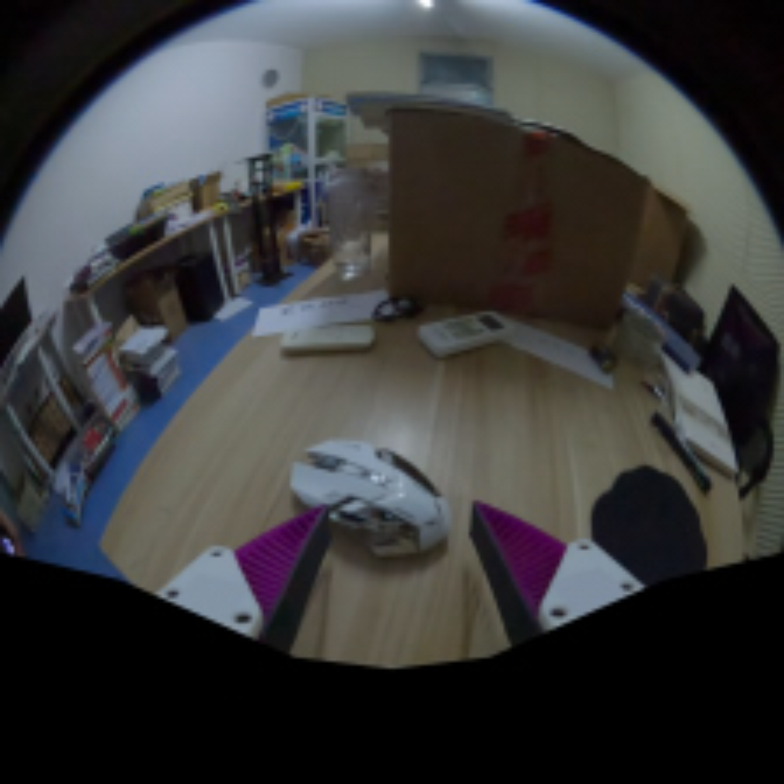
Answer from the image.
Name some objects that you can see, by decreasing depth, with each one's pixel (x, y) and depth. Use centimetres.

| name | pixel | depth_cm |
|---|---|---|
| cardboard box | [362, 155] | 241.1 |
| white paper sheet | [236, 306] | 203.6 |
| cardboard box | [208, 190] | 164.5 |
| cardboard box | [152, 299] | 145.7 |
| white paper sheet | [313, 313] | 45.1 |
| black cable | [393, 309] | 44.0 |
| white paper sheet | [547, 348] | 39.5 |
| white remote control | [341, 337] | 37.6 |
| white remote control | [449, 337] | 37.3 |
| cardboard box | [484, 208] | 35.0 |
| white computer mouse | [376, 491] | 19.6 |

